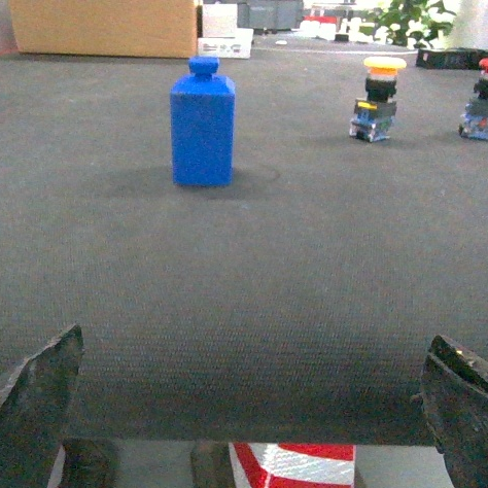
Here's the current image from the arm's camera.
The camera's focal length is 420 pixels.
the blue bin at 203,95 real width:
1.8 inches
the blue bin at 203,95 size along longest axis:
3.6 inches
range to the blue bin at 203,95:
11.5 inches
